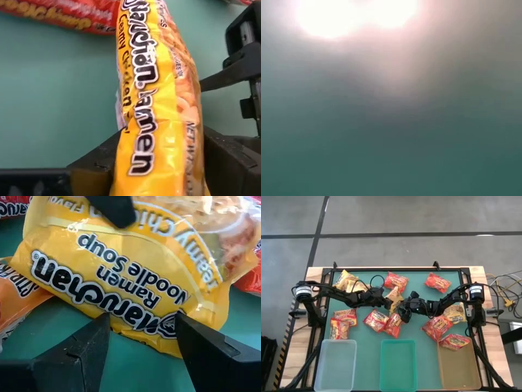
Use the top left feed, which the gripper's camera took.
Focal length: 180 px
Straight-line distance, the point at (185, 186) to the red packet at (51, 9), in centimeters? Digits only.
12.4
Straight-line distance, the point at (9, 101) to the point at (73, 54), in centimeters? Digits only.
5.2
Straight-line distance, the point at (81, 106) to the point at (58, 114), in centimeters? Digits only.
1.5
